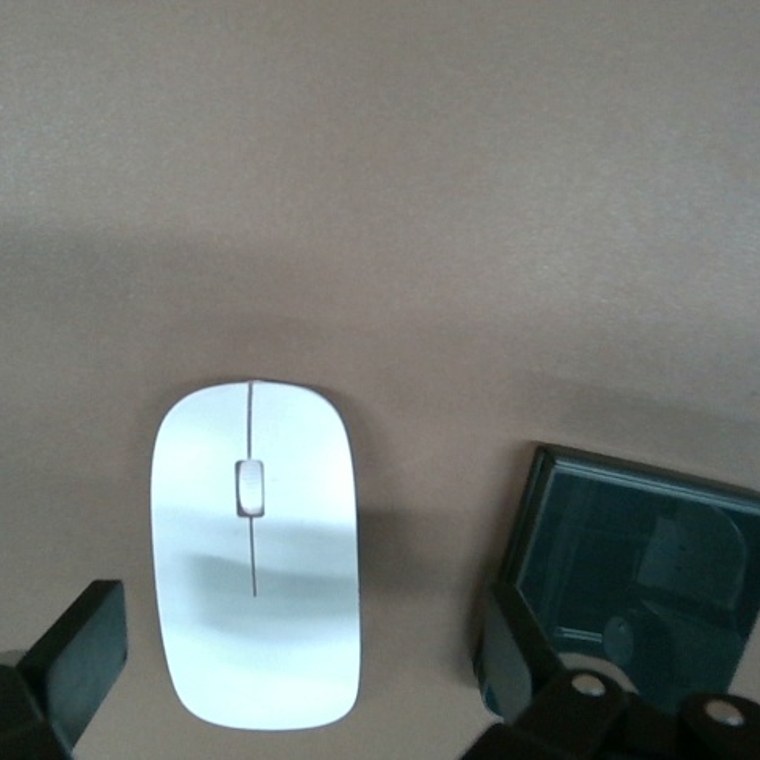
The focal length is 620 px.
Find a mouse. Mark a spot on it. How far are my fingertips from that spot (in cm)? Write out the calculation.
Where the fingertips would meet: pixel (305, 618), depth ≈ 16.4 cm
Mouse: pixel (255, 569), depth ≈ 16.2 cm
Ahead = object depth − fingertip depth = 16.2 − 16.4 = -0.2 cm
Right of the fingertips ≈ -1.3 cm
Down from the fingertips ≈ -1.4 cm
Straight-line distance = √(ahead² + right² + down²) = √((-0.2)² + (-1.3)² + (-1.4)²) = 1.9 cm
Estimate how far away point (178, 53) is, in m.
0.161
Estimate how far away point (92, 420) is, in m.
0.182
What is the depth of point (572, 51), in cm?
15.8
